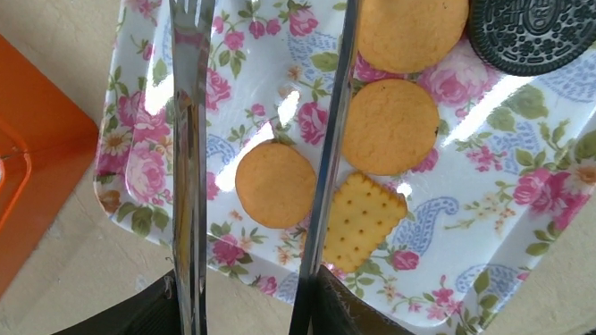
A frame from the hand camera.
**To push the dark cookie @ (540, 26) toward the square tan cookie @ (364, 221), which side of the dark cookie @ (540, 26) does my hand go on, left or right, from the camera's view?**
Right.

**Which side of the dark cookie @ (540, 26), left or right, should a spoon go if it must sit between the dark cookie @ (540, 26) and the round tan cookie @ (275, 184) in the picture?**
Left.

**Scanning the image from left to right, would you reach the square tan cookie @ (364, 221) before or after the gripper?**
After.

